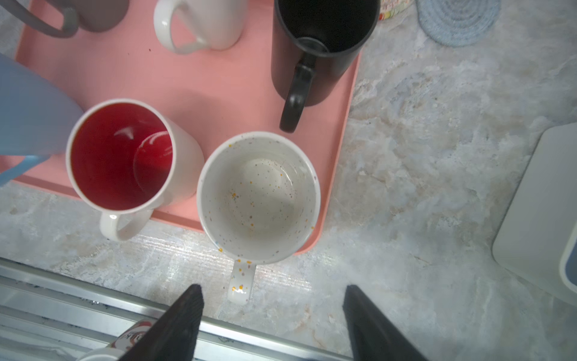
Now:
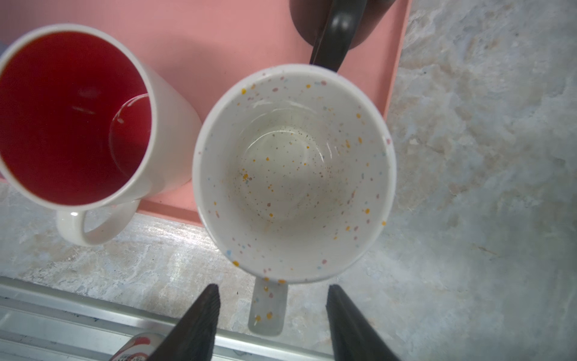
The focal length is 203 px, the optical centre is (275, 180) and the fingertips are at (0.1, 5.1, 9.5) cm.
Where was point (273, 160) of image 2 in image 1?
[255, 183]
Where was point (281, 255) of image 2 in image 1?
[252, 248]
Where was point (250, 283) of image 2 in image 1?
[234, 279]
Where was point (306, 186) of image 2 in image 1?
[279, 204]
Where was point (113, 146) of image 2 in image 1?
[136, 168]
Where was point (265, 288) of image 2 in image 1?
[239, 269]
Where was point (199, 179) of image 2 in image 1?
[200, 198]
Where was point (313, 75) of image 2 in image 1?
[271, 138]
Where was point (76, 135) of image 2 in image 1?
[113, 161]
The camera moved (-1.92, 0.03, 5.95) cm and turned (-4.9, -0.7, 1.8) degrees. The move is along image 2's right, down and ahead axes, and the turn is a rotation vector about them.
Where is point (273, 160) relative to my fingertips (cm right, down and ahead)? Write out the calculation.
In image 1: (255, 183)
Lens distortion: small
Without the rotation = (255, 183) rotated by (4.9, 0.7, -1.8) degrees = (257, 166)
Disparity in x = 257 - 273 = -16 px
Pixels from centre = 257 - 275 = -18 px
Depth = (focal length * move right - pixels from centre * move ahead) / disparity = (203 * (-1.92) - (-18) * 5.95) / (-16) = (-389.76 - (-107.1)) / (-16) = -282.66 / (-16) = 17.7 cm
Right of the camera = (x - centre x) * depth / focal length = (273 - 275) * 17.7 / 203 = -0.2 cm
Down from the camera = (y - centre y) * depth / focal length = (160 - 180) * 17.7 / 203 = -1.7 cm
Offset = (right, down, depth) - fingertips = (-0.2, -1.7, 17.7) - (0.1, 5.1, 9.5) = (-0.3, -6.8, 8.2) cm
Is that point where the fingertips would close? no
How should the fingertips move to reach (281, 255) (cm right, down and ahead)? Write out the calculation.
In image 1: (252, 248)
Lens distortion: small
Without the rotation = (252, 248) rotated by (4.9, 0.7, -1.8) degrees = (257, 230)
Disparity in y = 230 - 255 = -25 px
Pixels from centre = 230 - 180 = 50 px
Depth = (focal length * move down - pixels from centre * move ahead) / disparity = (203 * 0.03 - 50 * 5.95) / (-25) = (6.09 - 297.5) / (-25) = -291.41 / (-25) = 11.7 cm
Right of the camera: about 0.3 cm
Down from the camera: about 4.0 cm
Offset = (right, down, depth) - fingertips = (0.3, 4.0, 11.7) - (0.1, 5.1, 9.5) = (0.2, -1.1, 2.2) cm
Is that point where the fingertips would close? no
